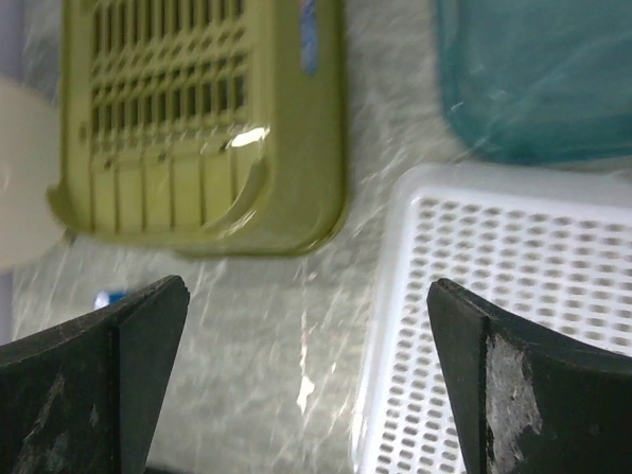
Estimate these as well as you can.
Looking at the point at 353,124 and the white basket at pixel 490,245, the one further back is the point at 353,124.
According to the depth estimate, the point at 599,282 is 280 millimetres from the camera.
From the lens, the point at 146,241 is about 375 millimetres away.
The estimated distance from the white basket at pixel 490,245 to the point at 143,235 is 293 millimetres.
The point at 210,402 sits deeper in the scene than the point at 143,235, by 139 millimetres.
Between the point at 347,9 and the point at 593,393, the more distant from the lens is the point at 347,9.
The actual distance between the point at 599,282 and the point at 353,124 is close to 283 millimetres.
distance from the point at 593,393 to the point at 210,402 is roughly 516 millimetres
